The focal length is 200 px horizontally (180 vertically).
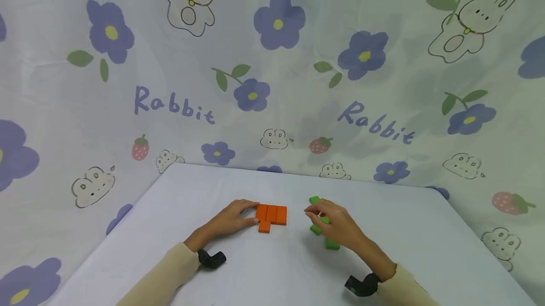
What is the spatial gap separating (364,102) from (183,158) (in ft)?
2.124

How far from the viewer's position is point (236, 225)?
48.6 cm

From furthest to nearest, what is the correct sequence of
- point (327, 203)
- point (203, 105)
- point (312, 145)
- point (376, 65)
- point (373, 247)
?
point (312, 145), point (203, 105), point (376, 65), point (327, 203), point (373, 247)

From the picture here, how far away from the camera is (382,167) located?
694mm

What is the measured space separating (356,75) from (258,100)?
0.274 metres

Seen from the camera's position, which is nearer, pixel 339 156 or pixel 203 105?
pixel 203 105

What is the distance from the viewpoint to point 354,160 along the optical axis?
2.276 ft

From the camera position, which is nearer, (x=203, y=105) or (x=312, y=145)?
(x=203, y=105)

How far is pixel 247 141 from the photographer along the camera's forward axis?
0.673m

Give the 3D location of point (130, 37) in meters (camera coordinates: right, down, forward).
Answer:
(-0.332, -0.290, 0.446)

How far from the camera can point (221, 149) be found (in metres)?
0.699

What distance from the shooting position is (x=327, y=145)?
662 mm

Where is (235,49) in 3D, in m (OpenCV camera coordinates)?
(-0.106, -0.290, 0.497)

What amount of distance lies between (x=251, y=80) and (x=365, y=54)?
29.5cm

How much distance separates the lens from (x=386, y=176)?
2.355ft

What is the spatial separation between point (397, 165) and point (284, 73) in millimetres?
511

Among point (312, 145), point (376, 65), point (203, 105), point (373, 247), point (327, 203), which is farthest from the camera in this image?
point (312, 145)

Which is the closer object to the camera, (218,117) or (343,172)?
(218,117)

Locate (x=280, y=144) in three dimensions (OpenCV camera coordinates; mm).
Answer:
(12, -31, 673)

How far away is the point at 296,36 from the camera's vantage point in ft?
1.569

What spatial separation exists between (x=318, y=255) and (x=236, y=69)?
564 mm

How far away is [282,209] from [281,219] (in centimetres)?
3.7

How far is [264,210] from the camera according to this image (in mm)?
571
